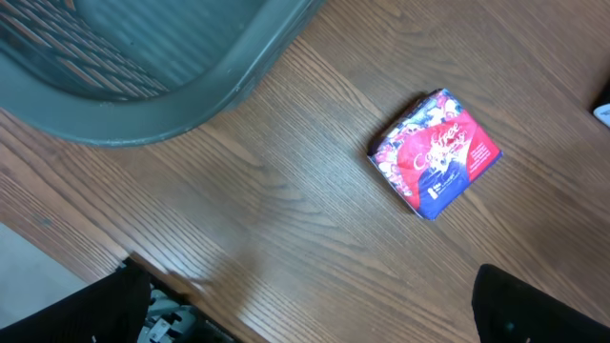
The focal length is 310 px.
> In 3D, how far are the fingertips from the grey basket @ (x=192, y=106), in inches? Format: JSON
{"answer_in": 5.1}
